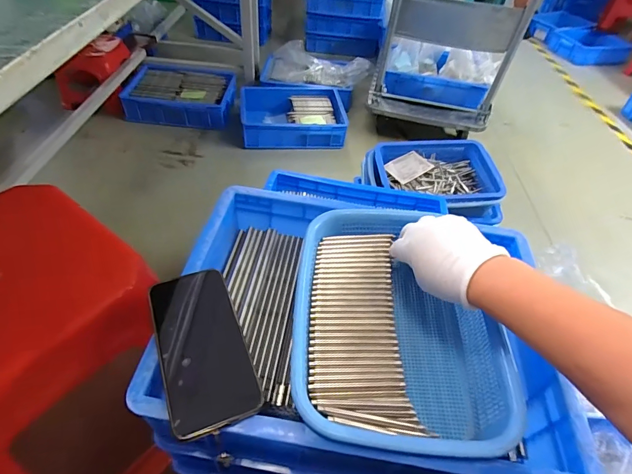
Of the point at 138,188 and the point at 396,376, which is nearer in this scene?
the point at 396,376

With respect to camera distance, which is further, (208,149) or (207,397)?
(208,149)

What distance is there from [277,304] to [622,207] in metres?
1.510

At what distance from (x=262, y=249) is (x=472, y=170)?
0.768 m

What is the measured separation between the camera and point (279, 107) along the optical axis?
5.124 ft

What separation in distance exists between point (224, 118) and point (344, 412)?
137.1 centimetres

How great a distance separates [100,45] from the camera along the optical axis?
155.7cm

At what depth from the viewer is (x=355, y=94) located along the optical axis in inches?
69.42

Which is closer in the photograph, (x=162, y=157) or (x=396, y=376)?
(x=396, y=376)

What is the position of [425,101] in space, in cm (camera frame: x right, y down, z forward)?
(40.6, -50.4, 143.1)

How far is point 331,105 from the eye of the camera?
1.571 m

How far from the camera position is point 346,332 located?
1.347ft

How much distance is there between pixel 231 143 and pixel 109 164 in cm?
42.7

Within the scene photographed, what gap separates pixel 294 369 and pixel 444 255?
18.5 centimetres

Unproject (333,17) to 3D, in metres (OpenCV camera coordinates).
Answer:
(0.093, -1.131, 1.985)

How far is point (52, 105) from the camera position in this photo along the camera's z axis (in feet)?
5.142

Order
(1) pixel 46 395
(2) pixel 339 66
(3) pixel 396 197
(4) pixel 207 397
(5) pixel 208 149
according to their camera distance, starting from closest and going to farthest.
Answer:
(4) pixel 207 397 → (1) pixel 46 395 → (3) pixel 396 197 → (5) pixel 208 149 → (2) pixel 339 66

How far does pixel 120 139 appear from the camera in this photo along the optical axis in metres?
1.446

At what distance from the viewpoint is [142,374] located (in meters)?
0.342

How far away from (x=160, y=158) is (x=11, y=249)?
94.9cm

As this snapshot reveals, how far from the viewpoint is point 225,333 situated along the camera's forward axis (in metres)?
0.367

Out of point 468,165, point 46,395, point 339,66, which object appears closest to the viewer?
point 46,395

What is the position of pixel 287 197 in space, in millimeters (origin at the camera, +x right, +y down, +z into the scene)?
(-39, -54, 530)
